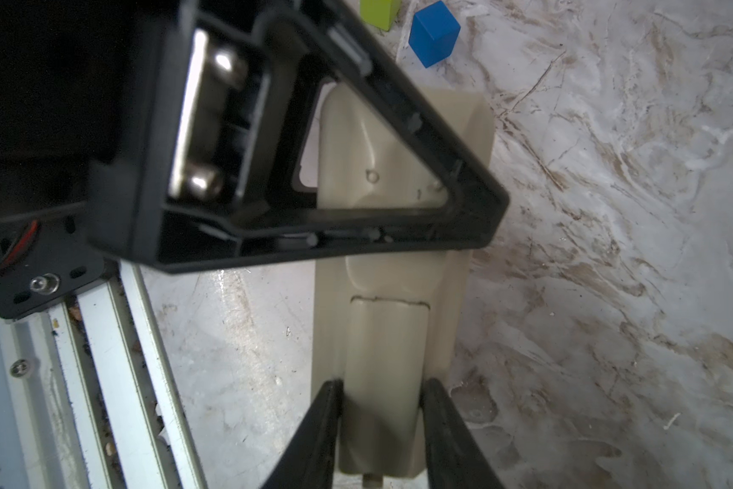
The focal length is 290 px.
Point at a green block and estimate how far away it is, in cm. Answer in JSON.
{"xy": [377, 8], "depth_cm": 25.7}
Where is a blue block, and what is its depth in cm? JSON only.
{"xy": [434, 28], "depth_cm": 24.2}
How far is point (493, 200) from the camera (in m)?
0.07
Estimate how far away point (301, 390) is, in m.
0.20
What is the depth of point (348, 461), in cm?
8.7
